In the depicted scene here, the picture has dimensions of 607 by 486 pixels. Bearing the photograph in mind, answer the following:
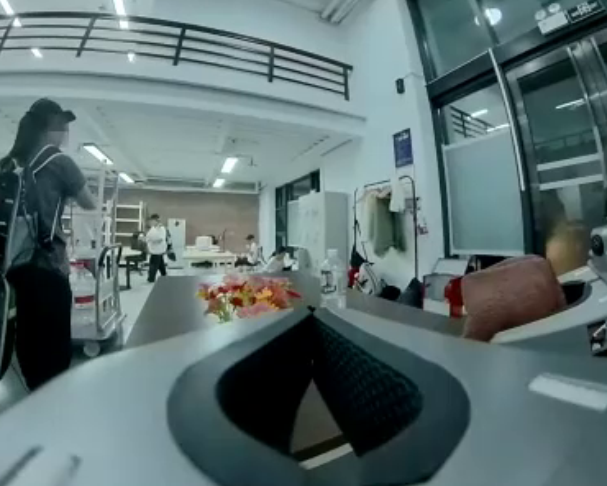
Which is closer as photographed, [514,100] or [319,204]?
[514,100]

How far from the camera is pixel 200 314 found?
75.3cm

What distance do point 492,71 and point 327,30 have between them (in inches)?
119.85

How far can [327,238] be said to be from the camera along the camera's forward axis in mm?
3749

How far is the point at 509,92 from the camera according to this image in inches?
67.28

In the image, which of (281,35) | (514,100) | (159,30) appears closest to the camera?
(514,100)

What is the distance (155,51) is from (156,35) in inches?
9.27

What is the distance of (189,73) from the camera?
2.296m

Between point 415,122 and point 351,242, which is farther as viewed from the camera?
point 351,242

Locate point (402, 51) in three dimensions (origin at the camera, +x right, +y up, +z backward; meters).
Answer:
(1.325, 2.471, -2.490)

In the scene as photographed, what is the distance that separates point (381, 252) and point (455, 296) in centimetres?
90.1

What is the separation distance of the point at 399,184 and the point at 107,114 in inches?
162.86

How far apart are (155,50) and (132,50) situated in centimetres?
31.0

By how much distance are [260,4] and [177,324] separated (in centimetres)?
458.4

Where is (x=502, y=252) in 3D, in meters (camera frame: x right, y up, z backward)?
(2.001, -0.176, -2.123)

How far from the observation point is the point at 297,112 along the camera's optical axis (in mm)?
2952

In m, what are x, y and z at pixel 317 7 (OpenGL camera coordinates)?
(0.221, 4.174, -3.184)

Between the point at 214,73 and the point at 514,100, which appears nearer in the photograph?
the point at 514,100

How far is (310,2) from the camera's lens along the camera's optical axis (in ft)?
10.128

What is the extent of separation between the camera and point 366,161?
3432 millimetres

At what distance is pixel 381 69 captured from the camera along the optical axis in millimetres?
2885

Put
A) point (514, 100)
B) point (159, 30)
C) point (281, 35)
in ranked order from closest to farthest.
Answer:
point (514, 100)
point (159, 30)
point (281, 35)

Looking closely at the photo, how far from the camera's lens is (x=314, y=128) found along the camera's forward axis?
3169 mm
